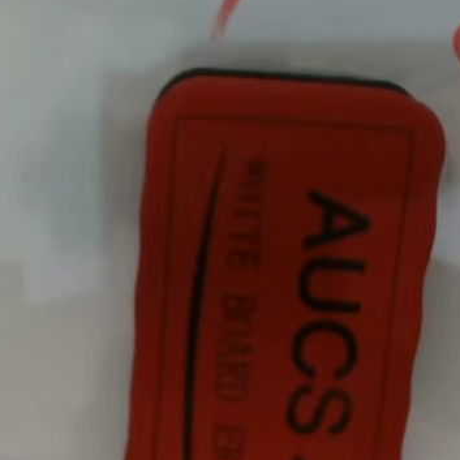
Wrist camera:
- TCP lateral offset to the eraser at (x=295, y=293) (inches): 0.7 right
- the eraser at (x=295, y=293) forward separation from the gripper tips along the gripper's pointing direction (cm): 3.9
